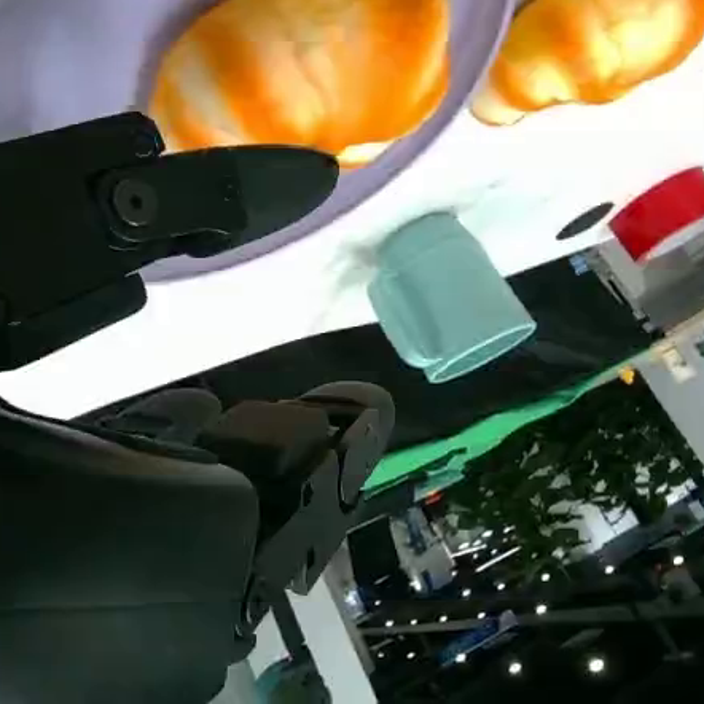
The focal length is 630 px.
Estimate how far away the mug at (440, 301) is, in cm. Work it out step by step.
Real span ≈ 10.8 cm
Endpoints: (393, 233), (484, 363)
Apparent span = √((484 − 393)² + (363 − 233)²) = 159 px
Depth = focal length × real span / apparent span = 630 × 10.8 / 159 = 42.8 cm
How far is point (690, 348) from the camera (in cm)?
197.4
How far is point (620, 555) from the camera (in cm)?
440.1
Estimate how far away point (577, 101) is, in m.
0.287
